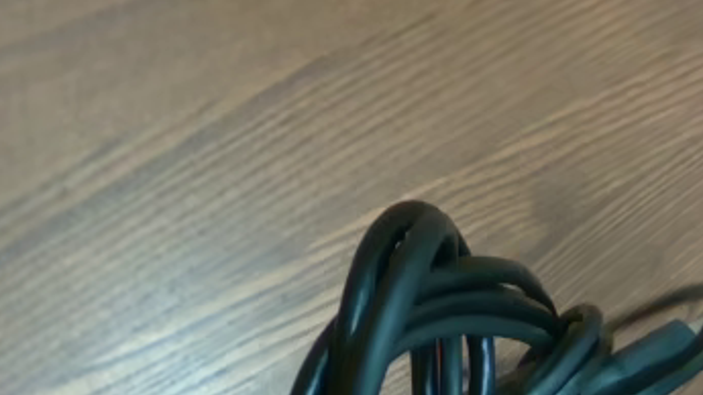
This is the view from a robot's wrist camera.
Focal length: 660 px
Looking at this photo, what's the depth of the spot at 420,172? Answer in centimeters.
46 centimeters
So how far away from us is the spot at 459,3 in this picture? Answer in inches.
21 inches
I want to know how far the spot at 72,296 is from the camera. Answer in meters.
0.36 meters
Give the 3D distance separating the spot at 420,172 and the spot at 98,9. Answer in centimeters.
25 centimeters
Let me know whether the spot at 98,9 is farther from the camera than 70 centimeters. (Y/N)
N
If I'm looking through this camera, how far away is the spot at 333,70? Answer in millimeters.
477 millimeters
